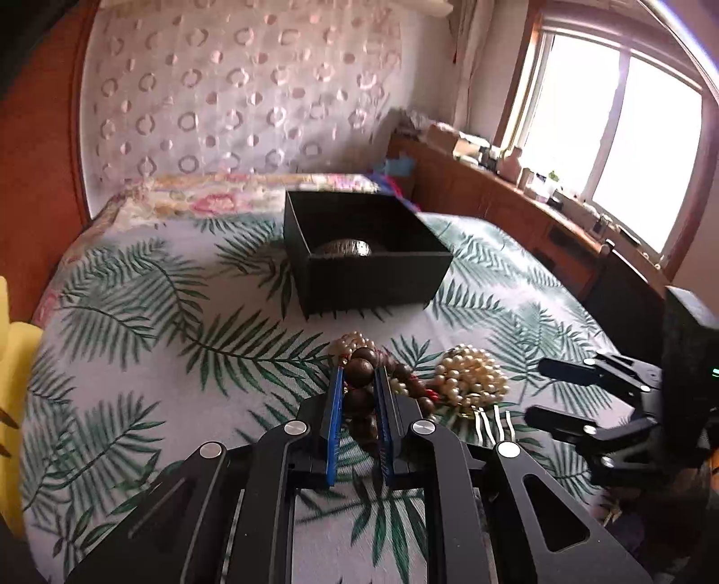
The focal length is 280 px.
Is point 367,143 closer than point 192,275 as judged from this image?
No

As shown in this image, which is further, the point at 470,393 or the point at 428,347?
the point at 428,347

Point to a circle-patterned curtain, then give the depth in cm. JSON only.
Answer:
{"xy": [234, 90], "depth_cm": 128.2}

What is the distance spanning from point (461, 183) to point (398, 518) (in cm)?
176.3

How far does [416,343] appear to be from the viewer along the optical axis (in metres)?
0.219

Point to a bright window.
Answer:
(629, 134)

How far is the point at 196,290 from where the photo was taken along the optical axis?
0.692 feet

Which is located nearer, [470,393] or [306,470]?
[306,470]

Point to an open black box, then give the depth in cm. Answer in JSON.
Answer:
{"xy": [372, 274], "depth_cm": 20.9}

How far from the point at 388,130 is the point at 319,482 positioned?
2.422 meters

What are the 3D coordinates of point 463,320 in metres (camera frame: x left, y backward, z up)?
(-0.100, -0.253, -0.015)

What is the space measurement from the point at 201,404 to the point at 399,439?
13.1 cm

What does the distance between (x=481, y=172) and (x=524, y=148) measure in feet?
2.168

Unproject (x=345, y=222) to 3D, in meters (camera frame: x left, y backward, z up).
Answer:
(0.015, -0.299, 0.093)

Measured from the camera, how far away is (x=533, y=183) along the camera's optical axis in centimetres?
124.8

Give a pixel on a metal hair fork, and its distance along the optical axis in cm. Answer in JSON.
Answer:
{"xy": [498, 422], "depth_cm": 17.5}

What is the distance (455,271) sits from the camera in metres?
0.319

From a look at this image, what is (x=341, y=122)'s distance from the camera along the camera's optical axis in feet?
5.775

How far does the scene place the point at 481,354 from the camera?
0.677ft

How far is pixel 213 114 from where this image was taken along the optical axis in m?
1.337

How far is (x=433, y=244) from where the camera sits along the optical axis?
0.248 meters
